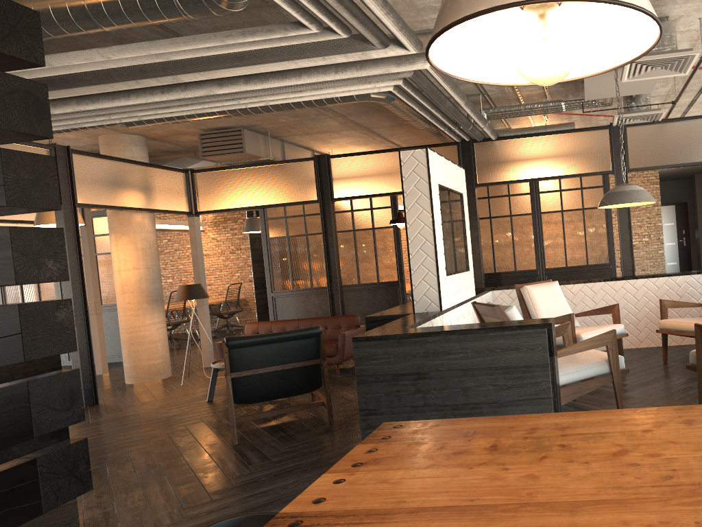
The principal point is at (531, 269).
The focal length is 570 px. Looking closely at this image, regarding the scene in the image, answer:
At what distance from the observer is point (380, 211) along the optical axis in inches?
343

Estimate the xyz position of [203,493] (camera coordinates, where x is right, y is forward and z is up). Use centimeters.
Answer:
(-191, 333, -130)

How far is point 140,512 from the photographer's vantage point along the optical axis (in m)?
3.12

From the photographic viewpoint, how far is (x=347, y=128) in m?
7.79

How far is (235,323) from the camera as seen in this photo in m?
13.0

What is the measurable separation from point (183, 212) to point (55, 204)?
5.07m

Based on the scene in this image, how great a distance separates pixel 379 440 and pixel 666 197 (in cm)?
1368

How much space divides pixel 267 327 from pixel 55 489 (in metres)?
4.26

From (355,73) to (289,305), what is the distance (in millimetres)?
5540

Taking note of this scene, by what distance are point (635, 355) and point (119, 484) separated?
4.57 meters

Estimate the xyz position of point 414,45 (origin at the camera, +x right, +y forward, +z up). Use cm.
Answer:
(-81, 392, 154)

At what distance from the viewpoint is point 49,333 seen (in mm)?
2974

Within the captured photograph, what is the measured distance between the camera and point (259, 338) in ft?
14.1

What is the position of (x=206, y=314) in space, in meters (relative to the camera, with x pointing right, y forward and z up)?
(-4.53, 7.92, -0.63)

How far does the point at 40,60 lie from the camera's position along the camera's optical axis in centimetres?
304

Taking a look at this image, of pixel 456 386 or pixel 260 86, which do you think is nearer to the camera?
pixel 456 386

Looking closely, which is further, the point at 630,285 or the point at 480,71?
the point at 630,285

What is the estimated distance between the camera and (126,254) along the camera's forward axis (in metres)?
7.07

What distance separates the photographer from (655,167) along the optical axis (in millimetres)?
7208

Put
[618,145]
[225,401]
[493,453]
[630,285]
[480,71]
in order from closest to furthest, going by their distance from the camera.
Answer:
[480,71]
[493,453]
[225,401]
[630,285]
[618,145]

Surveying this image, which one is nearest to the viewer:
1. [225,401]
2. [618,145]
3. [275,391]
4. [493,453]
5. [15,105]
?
[493,453]

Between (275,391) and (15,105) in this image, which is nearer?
(15,105)

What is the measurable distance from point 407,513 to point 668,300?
492 cm
